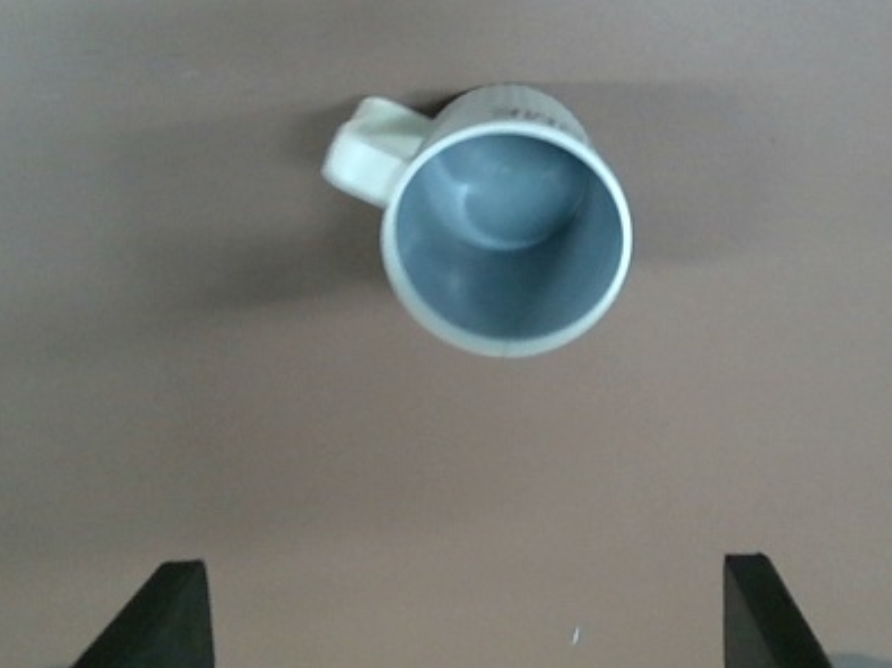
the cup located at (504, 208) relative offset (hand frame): right: 0.3 cm, up: 5.3 cm, forward: 22.6 cm
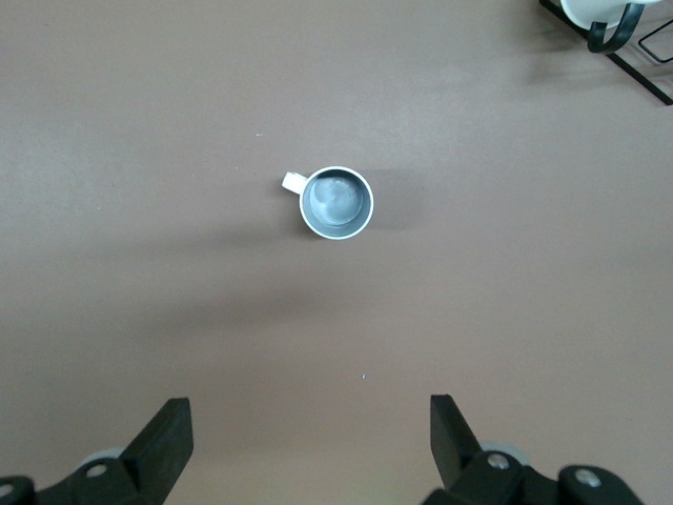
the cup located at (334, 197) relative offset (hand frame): right: 0.9 cm, up: 9.1 cm, forward: 39.4 cm
